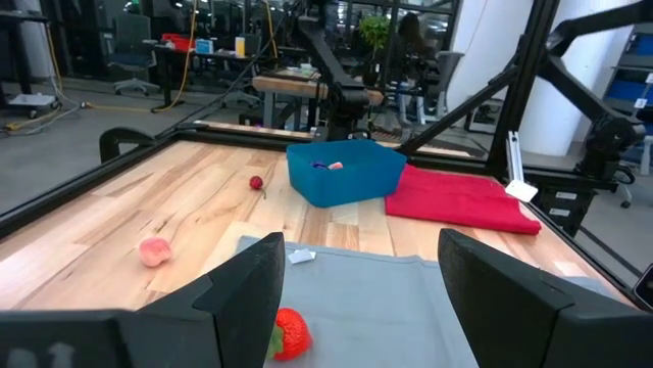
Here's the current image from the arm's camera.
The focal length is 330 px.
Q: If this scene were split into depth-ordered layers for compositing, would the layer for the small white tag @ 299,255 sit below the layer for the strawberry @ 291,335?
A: yes
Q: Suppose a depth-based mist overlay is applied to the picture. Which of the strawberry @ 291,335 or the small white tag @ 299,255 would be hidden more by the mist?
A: the small white tag
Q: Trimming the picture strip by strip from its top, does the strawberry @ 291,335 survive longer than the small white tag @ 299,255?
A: yes
